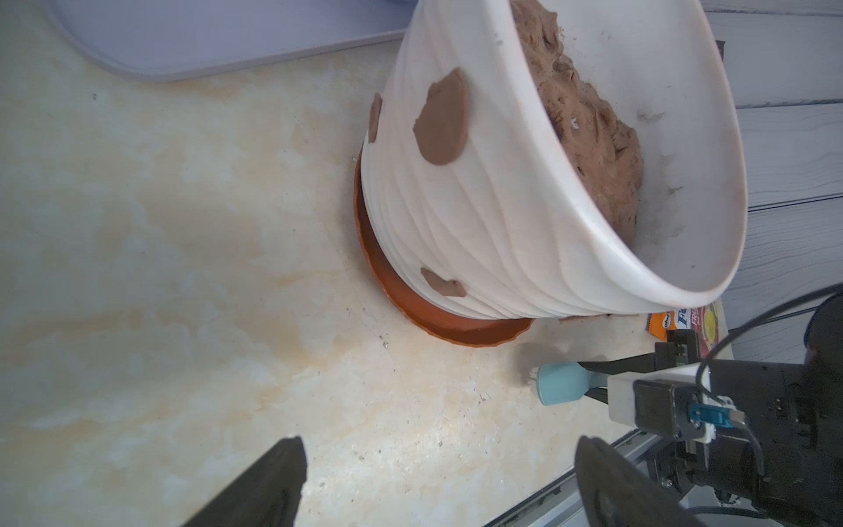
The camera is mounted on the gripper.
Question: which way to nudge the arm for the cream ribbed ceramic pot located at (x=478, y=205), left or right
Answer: Right!

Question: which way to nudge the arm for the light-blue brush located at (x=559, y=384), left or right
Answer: Right!

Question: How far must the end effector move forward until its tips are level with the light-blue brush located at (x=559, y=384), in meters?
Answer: 0.148 m along the approach axis.

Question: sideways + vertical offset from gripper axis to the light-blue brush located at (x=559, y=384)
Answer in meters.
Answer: Move the gripper 0.127 m right and 0.130 m down.

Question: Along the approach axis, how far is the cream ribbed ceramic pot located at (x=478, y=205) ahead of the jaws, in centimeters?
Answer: 5.3 cm from the fingertips.

